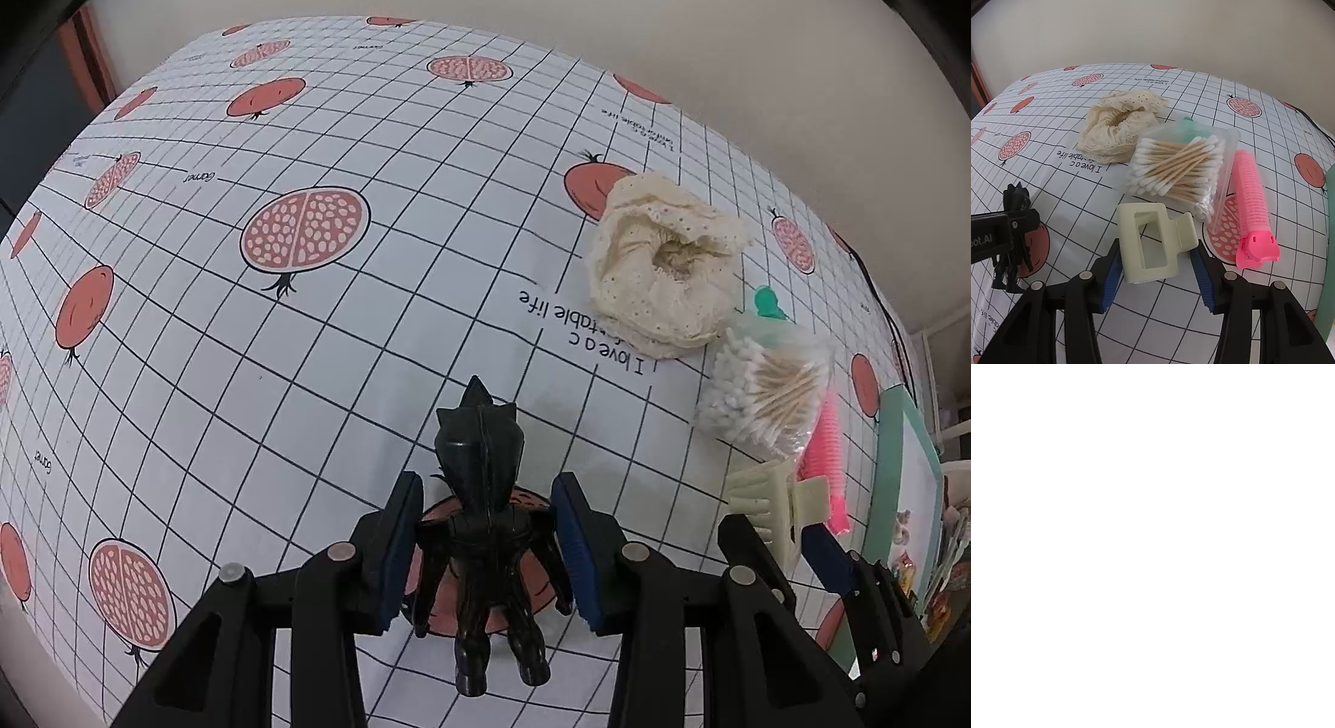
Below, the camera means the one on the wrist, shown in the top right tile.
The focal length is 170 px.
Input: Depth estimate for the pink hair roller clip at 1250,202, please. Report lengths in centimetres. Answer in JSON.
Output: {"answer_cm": 11.6}
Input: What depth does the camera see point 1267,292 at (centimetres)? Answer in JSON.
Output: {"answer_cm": 5.7}
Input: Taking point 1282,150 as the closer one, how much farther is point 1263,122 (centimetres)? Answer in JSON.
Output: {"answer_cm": 3.4}
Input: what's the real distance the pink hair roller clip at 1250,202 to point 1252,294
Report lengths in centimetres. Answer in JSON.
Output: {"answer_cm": 7.4}
